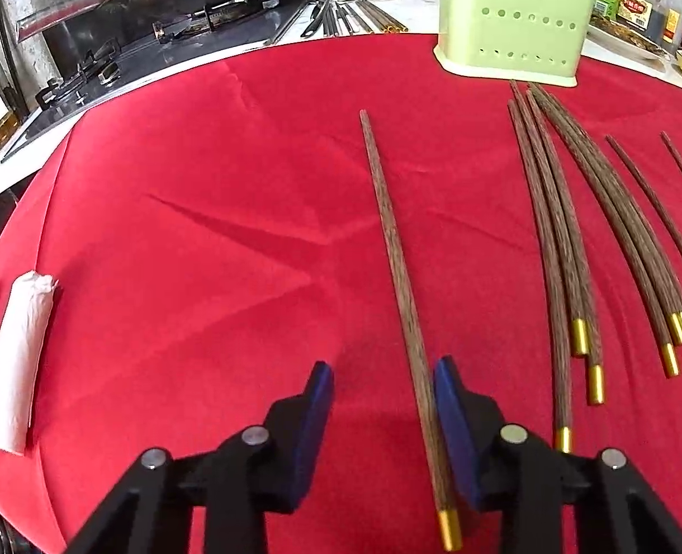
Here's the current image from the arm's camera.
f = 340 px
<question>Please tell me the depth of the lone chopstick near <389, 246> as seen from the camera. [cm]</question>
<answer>16.0 centimeters</answer>
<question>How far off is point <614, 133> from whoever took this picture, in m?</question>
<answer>0.200 meters</answer>
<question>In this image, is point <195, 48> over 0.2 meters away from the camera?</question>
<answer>yes</answer>
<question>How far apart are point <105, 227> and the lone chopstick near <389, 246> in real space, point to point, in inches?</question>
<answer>8.0 inches</answer>
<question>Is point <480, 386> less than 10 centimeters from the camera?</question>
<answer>no</answer>
